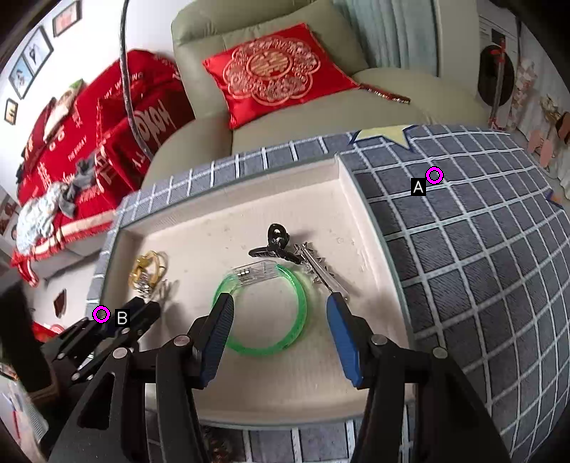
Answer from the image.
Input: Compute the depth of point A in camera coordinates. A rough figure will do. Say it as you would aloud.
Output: nineteen centimetres
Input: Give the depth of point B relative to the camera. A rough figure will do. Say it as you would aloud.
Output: eighteen centimetres
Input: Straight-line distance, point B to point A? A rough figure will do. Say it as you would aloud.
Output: forty-one centimetres
